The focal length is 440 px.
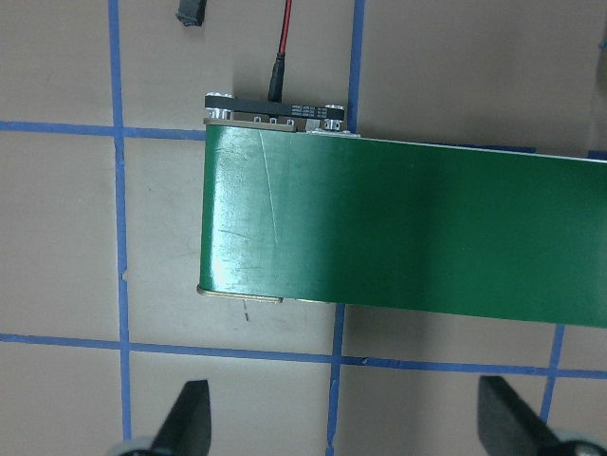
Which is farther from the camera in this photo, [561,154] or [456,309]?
[561,154]

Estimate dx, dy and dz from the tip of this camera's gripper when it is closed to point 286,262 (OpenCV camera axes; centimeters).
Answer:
(-3.0, -2.8, 24.0)

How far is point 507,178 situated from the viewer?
0.381m

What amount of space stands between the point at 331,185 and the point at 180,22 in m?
0.223

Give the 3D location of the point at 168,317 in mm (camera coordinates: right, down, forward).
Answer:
(-154, 98, 492)

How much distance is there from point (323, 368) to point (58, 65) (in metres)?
0.424

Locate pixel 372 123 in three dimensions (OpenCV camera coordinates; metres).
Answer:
(0.067, -0.107, 0.443)

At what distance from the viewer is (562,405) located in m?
0.497

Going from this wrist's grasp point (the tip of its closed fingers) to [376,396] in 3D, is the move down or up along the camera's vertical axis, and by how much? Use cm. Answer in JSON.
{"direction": "down", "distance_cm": 13.3}

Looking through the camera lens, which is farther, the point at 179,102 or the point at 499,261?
the point at 179,102

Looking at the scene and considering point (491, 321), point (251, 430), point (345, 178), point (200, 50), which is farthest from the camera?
point (251, 430)

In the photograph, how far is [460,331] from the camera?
48.4 centimetres

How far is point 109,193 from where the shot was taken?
1.531 feet

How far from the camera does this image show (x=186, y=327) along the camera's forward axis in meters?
0.494

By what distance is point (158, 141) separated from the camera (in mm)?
454

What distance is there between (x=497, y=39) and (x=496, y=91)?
0.049 metres

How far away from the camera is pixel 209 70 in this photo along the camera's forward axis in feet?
1.439

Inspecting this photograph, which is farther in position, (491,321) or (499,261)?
(491,321)

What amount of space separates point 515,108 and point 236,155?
0.915 ft

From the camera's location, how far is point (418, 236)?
0.393 m

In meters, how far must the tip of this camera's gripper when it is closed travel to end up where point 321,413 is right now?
0.382

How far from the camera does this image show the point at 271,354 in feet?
1.631

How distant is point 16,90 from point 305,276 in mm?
353

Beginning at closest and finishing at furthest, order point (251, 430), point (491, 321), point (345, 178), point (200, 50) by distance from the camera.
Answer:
1. point (345, 178)
2. point (200, 50)
3. point (491, 321)
4. point (251, 430)

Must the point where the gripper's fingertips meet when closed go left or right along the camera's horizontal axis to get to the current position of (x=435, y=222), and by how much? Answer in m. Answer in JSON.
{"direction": "right", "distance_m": 0.103}

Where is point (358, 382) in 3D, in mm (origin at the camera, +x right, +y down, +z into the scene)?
(60, 173, 500)

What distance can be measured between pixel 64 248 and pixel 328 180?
307mm
